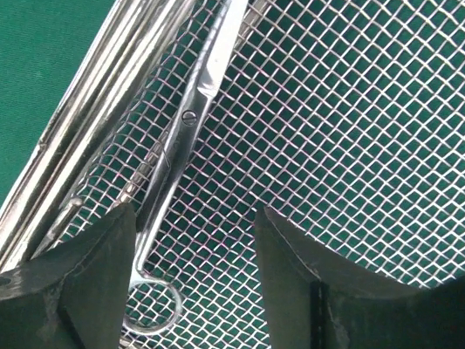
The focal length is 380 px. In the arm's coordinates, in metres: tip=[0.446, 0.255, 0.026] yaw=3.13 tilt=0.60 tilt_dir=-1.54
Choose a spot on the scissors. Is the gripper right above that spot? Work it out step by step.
Scissors: at (212, 60)
Going straight down, the gripper lands at: (194, 210)
Gap right in the image ~ 0.007 m
Gap up in the image ~ 0.058 m
Image right, in the arm's axes = (cos(yaw), sin(yaw)) = (cos(3.13), sin(3.13)) = (-1.000, 0.012)
Image up, in the arm's axes = (-sin(yaw), cos(yaw)) = (-0.012, -1.000)
Move = gap right * image right + gap up * image up = 0.007 * (-1.000, 0.012) + 0.058 * (-0.012, -1.000) = (-0.008, -0.058) m
Target = tip + move = (0.446, 0.255) + (-0.008, -0.058) = (0.438, 0.197) m
Distance to move = sqrt((-0.008)**2 + (-0.058)**2) = 0.059 m
Lined up (within 0.02 m)? 0.059 >= 0.02, so no
